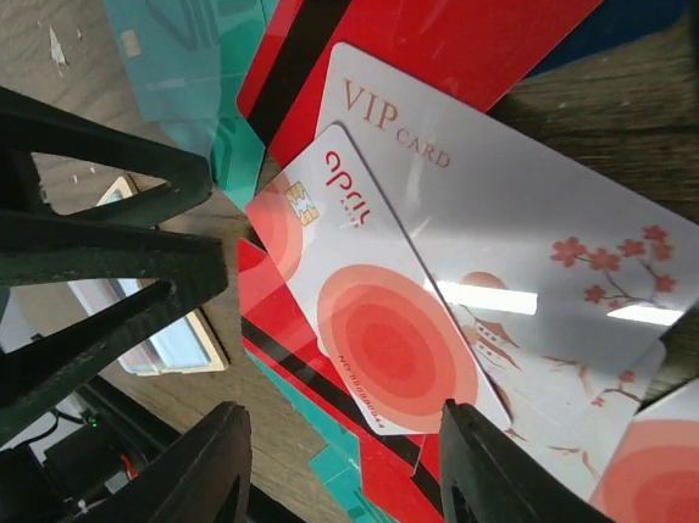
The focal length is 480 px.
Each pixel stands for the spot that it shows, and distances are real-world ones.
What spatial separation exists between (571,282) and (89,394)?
532mm

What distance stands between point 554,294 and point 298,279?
79mm

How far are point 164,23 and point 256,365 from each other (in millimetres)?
139

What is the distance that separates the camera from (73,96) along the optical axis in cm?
22.3

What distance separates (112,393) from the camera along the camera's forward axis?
17.87 inches

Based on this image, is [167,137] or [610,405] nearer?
[610,405]

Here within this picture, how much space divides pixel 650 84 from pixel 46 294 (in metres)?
0.533

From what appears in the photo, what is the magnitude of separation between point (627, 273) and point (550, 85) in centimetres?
3.6

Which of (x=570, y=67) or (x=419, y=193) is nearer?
(x=570, y=67)

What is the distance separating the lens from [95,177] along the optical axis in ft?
0.814

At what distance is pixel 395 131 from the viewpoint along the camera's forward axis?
10.4 centimetres

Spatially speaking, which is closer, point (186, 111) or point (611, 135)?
point (611, 135)

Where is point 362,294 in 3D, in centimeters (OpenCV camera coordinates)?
(0.4, 0.9, 13.3)

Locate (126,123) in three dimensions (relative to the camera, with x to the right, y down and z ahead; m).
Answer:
(-0.095, -0.058, 0.198)

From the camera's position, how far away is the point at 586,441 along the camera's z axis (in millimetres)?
107

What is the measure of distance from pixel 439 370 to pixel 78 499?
48.2cm

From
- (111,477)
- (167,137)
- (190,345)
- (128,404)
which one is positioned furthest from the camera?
(111,477)

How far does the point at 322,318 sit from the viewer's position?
0.151m

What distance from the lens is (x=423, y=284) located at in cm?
11.7

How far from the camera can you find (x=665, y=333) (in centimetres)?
8.8

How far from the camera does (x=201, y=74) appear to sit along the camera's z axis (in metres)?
0.147

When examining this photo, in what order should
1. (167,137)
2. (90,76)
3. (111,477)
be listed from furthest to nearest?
(111,477) → (90,76) → (167,137)

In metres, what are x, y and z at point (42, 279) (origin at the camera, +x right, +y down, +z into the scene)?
(-0.068, 0.004, 0.103)
